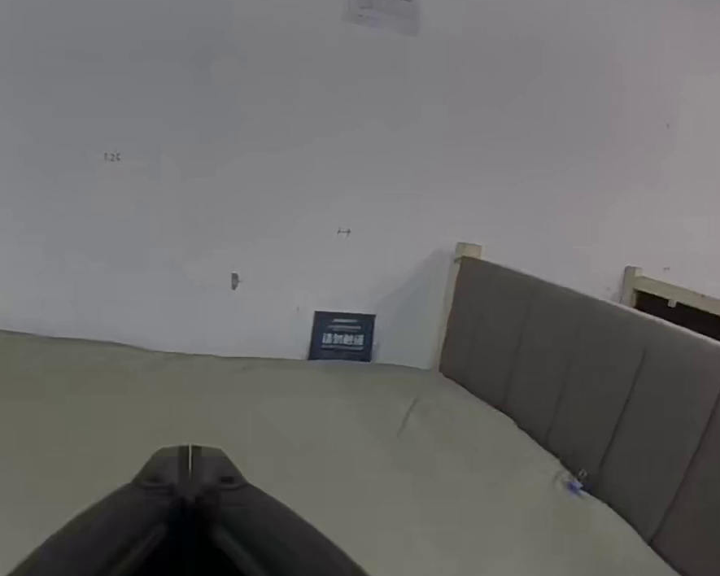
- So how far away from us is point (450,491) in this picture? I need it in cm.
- 68.8 centimetres
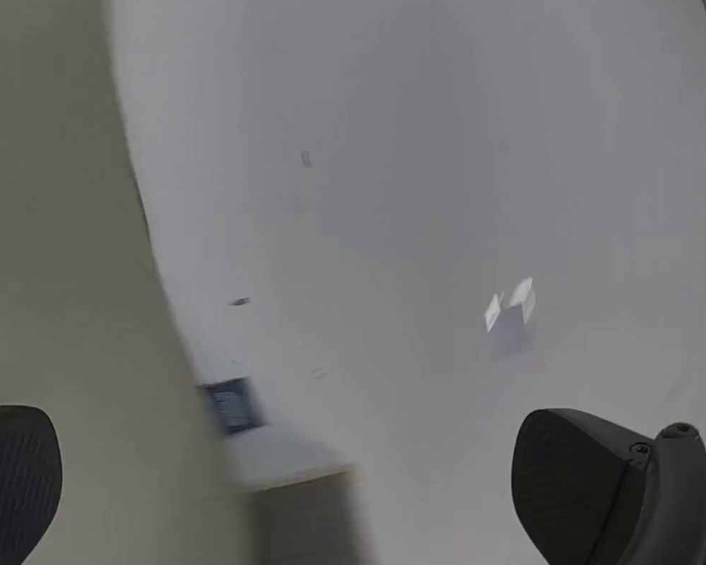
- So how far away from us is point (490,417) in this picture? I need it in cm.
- 132.4 centimetres
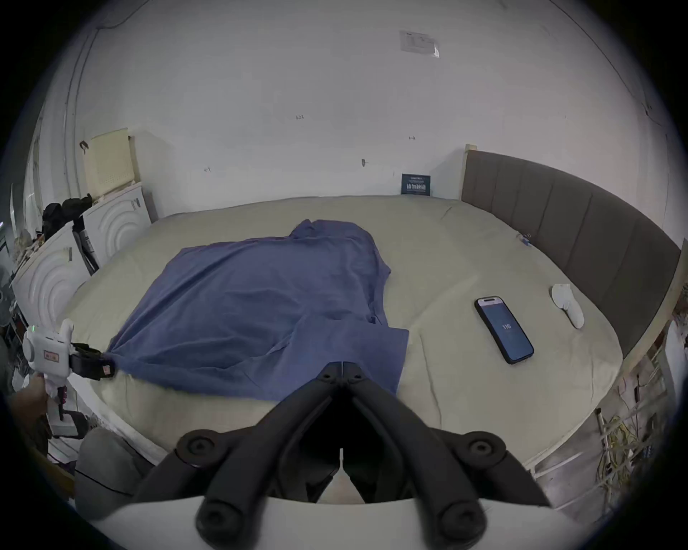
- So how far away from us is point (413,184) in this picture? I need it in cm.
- 107.4 centimetres
